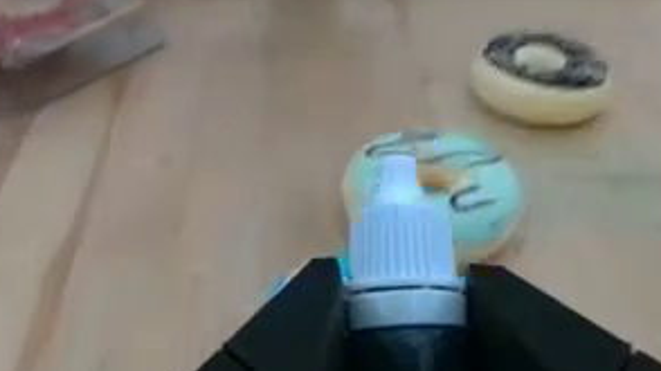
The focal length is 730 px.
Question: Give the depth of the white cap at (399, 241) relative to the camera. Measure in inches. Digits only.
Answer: 3.7

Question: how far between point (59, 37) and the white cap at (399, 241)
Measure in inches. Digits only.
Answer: 15.2

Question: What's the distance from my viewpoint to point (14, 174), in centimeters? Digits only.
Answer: 37.2

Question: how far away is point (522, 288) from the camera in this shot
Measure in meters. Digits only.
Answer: 0.094

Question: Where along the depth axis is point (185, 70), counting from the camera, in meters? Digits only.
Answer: 0.471

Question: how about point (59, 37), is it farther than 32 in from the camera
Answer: No.

